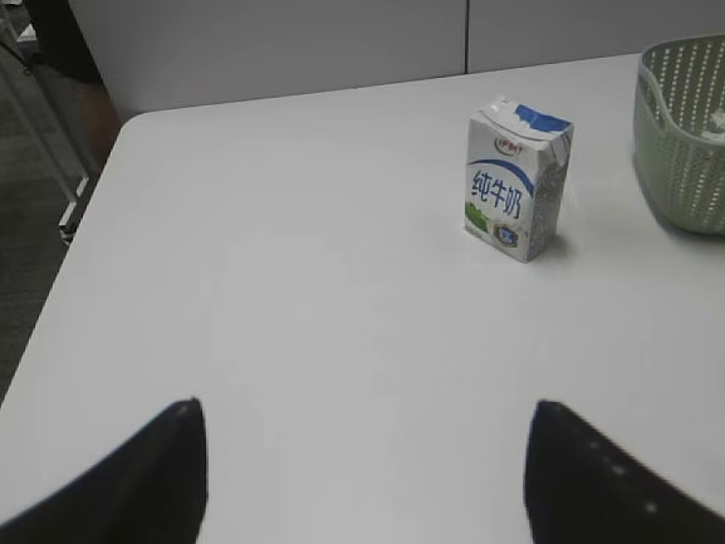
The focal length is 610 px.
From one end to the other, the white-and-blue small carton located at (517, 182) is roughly 0.114 m.
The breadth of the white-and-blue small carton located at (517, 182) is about 0.071 m.
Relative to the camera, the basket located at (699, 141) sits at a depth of 0.423 m.
